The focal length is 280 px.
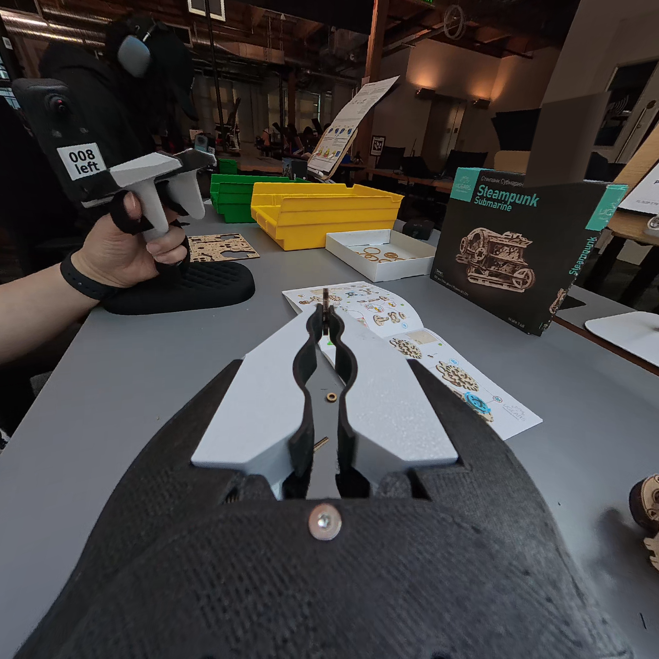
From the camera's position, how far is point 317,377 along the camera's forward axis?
0.264 m

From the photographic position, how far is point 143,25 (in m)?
0.733

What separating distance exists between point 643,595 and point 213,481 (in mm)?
232

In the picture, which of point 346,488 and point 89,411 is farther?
point 89,411

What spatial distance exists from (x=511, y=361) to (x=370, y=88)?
4.647 ft

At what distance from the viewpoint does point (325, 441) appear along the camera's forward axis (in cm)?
20.6

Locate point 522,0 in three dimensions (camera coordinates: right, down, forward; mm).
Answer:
(2940, -5006, 4203)

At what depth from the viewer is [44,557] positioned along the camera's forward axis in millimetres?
141

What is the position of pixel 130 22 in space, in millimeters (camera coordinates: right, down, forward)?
(-517, -801, 720)

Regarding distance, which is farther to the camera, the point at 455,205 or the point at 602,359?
the point at 455,205

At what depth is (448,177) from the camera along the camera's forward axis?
100.02 inches

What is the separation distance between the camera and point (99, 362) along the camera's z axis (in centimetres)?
26.2

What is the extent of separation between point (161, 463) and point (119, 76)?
4.156 ft

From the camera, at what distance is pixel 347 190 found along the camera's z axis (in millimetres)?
751

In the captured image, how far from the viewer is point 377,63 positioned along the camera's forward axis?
4.355 m

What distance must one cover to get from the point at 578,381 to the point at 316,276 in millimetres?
360

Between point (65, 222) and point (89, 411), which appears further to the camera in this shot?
point (65, 222)
